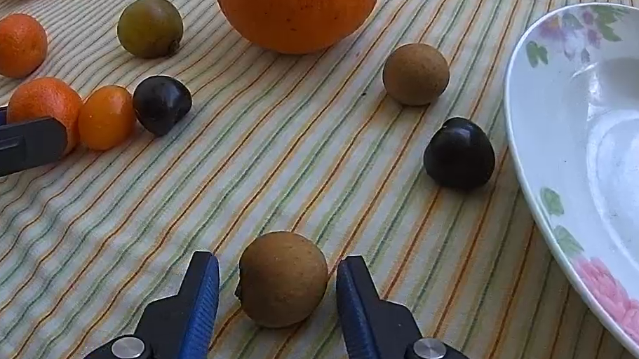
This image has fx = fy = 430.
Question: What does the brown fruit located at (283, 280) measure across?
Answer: The brown fruit located at (283, 280): about 2.4cm.

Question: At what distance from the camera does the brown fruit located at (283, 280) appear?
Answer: That's 10.7cm.

